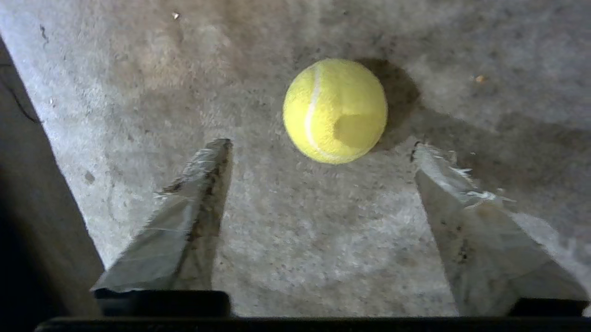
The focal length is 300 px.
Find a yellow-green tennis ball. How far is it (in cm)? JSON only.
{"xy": [335, 106], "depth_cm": 16.7}
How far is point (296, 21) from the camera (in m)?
0.218
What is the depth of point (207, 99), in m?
0.282
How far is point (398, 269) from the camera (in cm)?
24.8
